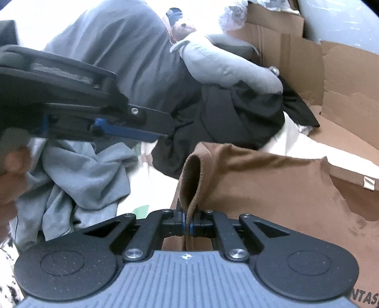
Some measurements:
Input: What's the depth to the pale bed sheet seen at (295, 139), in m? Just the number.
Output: 0.282
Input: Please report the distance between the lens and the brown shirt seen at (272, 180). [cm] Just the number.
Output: 24.4
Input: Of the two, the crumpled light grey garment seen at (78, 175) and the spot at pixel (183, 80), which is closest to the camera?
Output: crumpled light grey garment seen at (78, 175)
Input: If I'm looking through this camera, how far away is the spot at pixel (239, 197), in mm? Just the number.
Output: 234
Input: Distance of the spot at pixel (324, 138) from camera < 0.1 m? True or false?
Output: False
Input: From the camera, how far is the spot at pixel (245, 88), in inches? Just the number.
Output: 11.2
